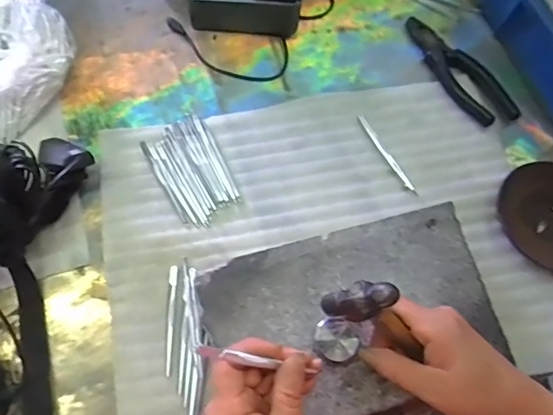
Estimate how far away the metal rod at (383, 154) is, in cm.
51.4
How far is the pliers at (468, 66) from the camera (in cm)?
54.4
